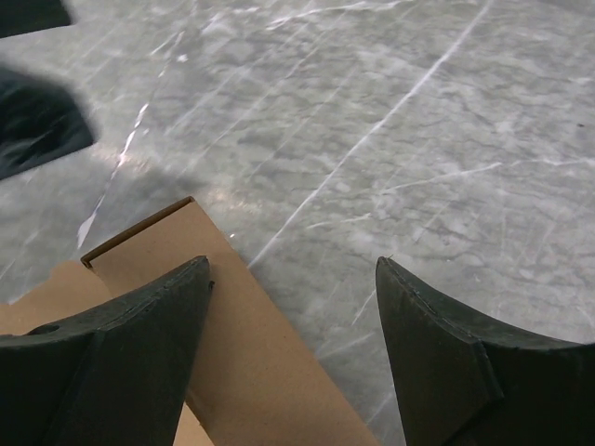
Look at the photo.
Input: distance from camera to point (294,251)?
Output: 24.9 centimeters
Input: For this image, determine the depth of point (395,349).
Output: 11.6 centimeters
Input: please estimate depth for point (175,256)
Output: 14.8 centimeters
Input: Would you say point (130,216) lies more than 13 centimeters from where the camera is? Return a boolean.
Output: true
